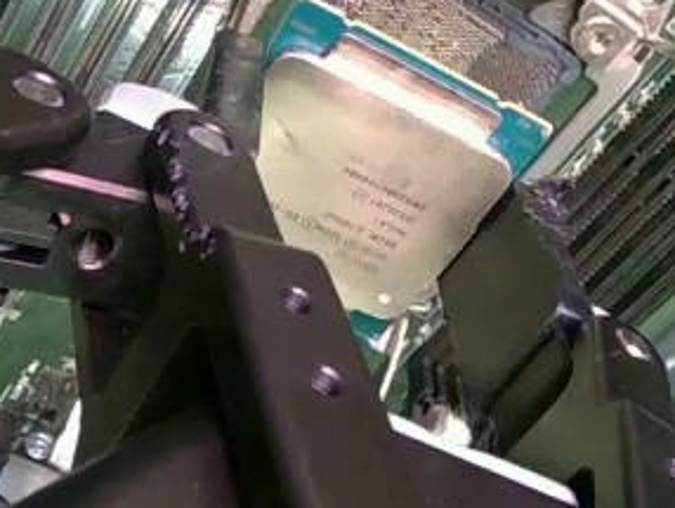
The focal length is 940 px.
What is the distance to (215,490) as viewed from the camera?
71 mm

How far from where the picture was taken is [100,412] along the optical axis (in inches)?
3.97

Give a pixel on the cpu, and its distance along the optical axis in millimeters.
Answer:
(390, 168), 145 millimeters

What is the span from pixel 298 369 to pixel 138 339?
0.03m

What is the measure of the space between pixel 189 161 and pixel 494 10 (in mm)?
97

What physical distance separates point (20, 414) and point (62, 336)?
3.1 cm

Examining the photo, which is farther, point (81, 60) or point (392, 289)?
point (81, 60)

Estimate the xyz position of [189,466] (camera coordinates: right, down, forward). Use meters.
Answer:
(-0.011, 0.016, 0.072)

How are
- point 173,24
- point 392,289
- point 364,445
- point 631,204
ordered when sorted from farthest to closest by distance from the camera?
point 631,204
point 173,24
point 392,289
point 364,445

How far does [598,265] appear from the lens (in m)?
0.22

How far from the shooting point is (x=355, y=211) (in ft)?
0.49

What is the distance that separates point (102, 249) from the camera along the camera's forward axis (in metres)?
0.11

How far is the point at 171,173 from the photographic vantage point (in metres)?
0.10

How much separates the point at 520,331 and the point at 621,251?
0.09 m

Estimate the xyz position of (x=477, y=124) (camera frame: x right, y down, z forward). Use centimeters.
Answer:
(2.2, -2.0, 14.3)

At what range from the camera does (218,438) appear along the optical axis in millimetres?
75

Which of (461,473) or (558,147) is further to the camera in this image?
(558,147)

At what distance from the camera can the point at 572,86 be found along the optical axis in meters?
0.19
